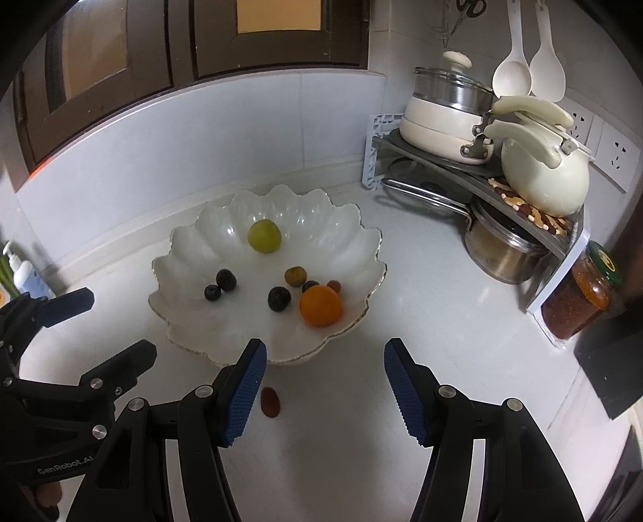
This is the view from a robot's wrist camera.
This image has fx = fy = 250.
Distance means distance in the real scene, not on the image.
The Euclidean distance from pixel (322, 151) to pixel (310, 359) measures 39.0 cm.
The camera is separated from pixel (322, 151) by 45.1 cm.
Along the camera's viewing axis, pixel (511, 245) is 26.9 cm out.
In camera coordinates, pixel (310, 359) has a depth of 25.6 cm.
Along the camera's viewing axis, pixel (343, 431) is 20.5 cm out.
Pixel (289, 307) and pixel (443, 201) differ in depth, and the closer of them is pixel (289, 307).
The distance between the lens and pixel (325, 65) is 36.8 cm.
